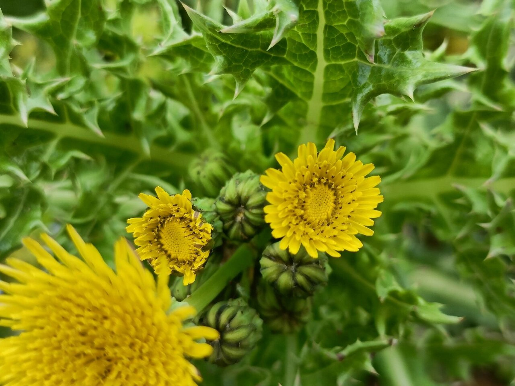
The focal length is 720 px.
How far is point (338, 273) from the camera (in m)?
0.15
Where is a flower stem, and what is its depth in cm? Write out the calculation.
Pixel: (222, 277)
Opposite edges: (192, 305), (252, 248)
Size in pixels = √((252 − 192)² + (305 − 248)²) = 83 px
Real size ≈ 1.5 cm
Distance from the camera = focal length × real size ÷ size in pixels = 720 × 1.5 ÷ 83 = 13.0 cm
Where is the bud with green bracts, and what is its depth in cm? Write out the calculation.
Pixel: (242, 206)
Opposite edges: (238, 240), (246, 171)
Size in pixels = √((246 − 238)² + (240 − 171)²) = 69 px
Real size ≈ 1.2 cm
Distance from the camera = focal length × real size ÷ size in pixels = 720 × 1.2 ÷ 69 = 12.5 cm
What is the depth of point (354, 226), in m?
0.12
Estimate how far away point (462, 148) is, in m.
0.16
